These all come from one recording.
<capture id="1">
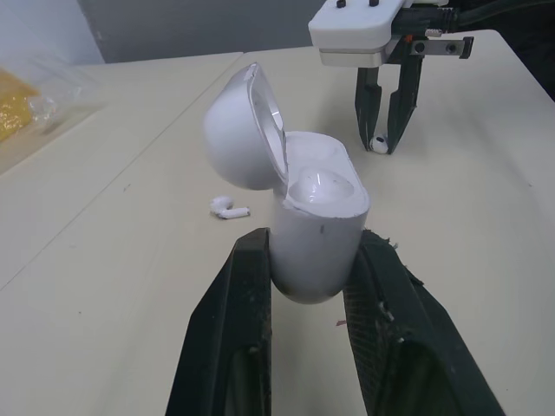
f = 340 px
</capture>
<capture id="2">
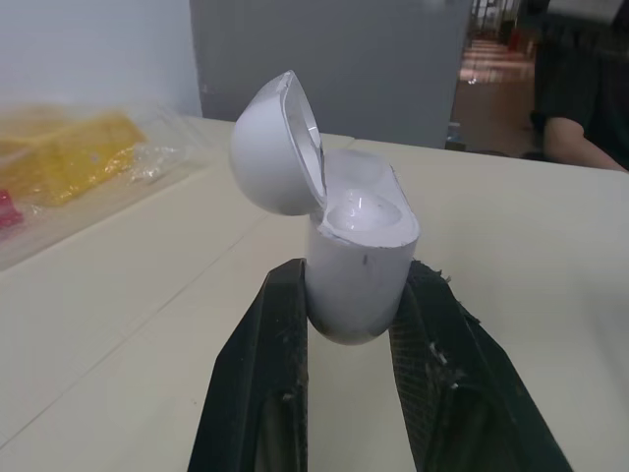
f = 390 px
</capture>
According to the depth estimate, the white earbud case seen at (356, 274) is 69 millimetres from the camera.
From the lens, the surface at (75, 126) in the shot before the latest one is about 445 millimetres away.
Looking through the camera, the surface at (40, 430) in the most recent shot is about 202 millimetres away.
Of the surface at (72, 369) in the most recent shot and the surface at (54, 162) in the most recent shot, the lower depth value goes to the surface at (72, 369) in the most recent shot.
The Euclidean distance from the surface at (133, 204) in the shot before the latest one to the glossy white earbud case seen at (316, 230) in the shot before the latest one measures 252 millimetres.
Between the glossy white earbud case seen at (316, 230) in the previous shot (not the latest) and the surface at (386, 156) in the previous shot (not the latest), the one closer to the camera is the glossy white earbud case seen at (316, 230) in the previous shot (not the latest).
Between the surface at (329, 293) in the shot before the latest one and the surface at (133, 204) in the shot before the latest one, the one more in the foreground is the surface at (329, 293) in the shot before the latest one.
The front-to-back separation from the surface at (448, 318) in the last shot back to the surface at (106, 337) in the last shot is 192 millimetres.
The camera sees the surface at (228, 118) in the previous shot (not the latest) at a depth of 64 millimetres.
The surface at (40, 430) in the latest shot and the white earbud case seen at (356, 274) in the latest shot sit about 224 millimetres from each other.
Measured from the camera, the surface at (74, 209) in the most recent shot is 412 millimetres away.
